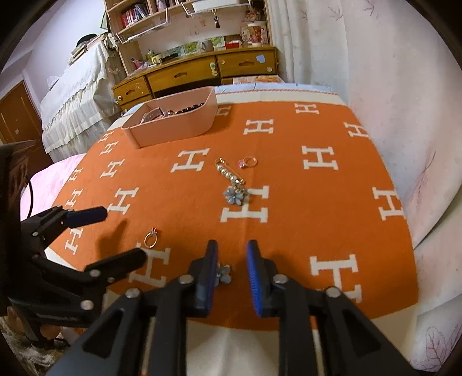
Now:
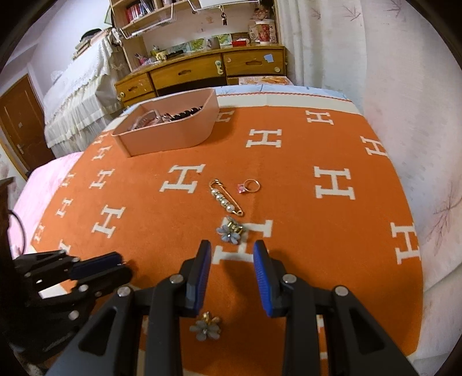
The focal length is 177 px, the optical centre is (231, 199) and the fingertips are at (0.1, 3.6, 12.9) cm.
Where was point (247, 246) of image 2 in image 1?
[249, 206]
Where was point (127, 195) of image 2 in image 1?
[140, 178]
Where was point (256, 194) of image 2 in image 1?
[254, 168]
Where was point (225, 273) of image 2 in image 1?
[232, 229]
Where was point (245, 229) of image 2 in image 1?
[246, 192]
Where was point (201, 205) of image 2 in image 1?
[208, 179]
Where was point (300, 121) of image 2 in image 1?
[290, 112]
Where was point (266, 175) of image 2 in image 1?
[262, 154]
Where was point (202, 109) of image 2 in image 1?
[204, 104]
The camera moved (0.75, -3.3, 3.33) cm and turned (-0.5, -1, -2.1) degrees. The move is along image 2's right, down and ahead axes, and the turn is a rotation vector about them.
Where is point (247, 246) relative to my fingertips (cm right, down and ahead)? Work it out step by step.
Match in image 1: (249, 206)
Lens distortion: small
Corrected for the turn = (249, 206) rotated by (0.5, 1, 2.1) degrees = (252, 205)
Shift in y = 205 - 246 = -41 px
Pixels from centre = 205 - 199 = 6 px
Depth = (focal length * move down - pixels from centre * move ahead) / shift = (177 * (-3.3) - 6 * 3.33) / (-41) = (-584.1 - 19.98) / (-41) = -604.08 / (-41) = 14.7 cm
Right of the camera = (x - centre x) * depth / focal length = (247 - 231) * 14.7 / 177 = 1.3 cm
Down from the camera = (y - centre y) * depth / focal length = (246 - 199) * 14.7 / 177 = 3.9 cm
Offset = (right, down, depth) - fingertips = (1.3, 3.9, 14.7) - (0.1, 3.6, 12.9) = (1.2, 0.3, 1.8) cm
Between the fingers? no
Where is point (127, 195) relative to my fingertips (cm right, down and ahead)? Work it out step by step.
Match in image 1: (140, 178)
Lens distortion: too large to triangulate
Estimated depth ~ 20.5 cm
Right of the camera ~ -13.8 cm
Down from the camera ~ -0.4 cm
Offset = (right, down, depth) - fingertips = (-13.8, -0.4, 20.5) - (0.1, 3.6, 12.9) = (-13.9, -4.0, 7.6) cm
Between the fingers? no
